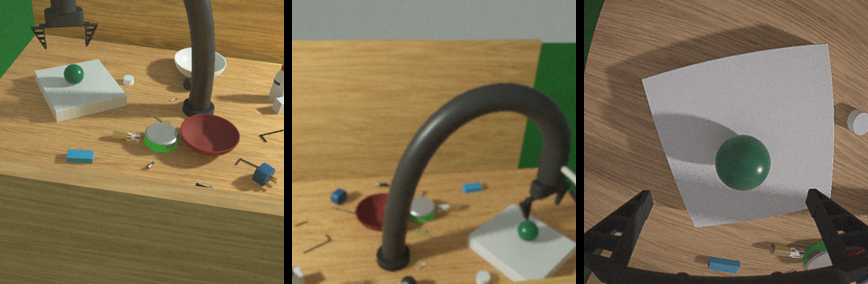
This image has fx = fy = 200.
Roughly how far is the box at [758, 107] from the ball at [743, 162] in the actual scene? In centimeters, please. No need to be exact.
7 centimeters
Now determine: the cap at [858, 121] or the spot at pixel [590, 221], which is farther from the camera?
the spot at pixel [590, 221]
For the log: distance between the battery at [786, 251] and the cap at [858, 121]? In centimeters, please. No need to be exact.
26 centimeters
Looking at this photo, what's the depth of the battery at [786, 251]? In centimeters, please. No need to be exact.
33 centimeters
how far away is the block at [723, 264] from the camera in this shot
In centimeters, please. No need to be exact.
35 centimeters
